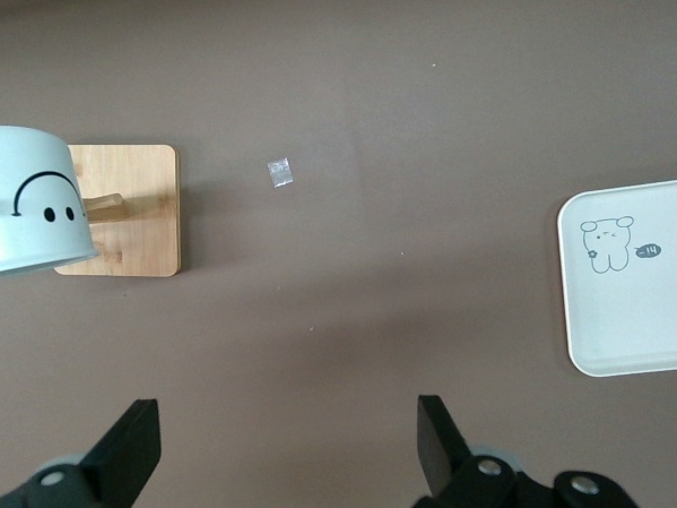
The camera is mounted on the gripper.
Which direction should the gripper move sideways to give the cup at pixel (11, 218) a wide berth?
Right.
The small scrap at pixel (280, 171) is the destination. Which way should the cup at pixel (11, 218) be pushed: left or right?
Right.
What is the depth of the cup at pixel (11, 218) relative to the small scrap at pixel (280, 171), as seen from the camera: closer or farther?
Closer.
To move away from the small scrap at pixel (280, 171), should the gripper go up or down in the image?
Down.
